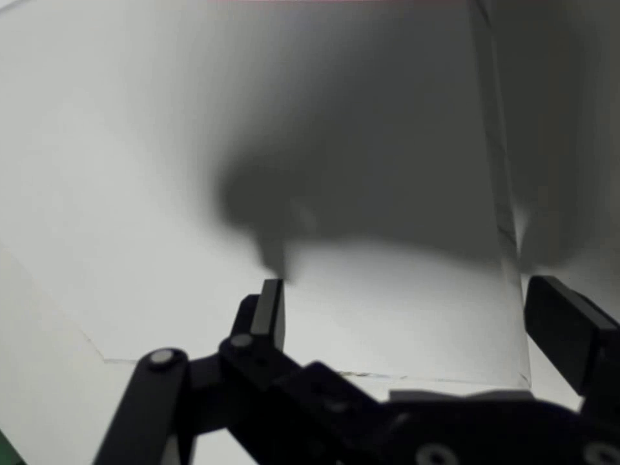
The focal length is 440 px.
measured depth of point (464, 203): 134 millimetres
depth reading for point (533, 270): 171 millimetres
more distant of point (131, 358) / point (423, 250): point (131, 358)
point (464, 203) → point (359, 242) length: 39 millimetres
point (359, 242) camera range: 157 millimetres
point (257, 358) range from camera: 107 millimetres
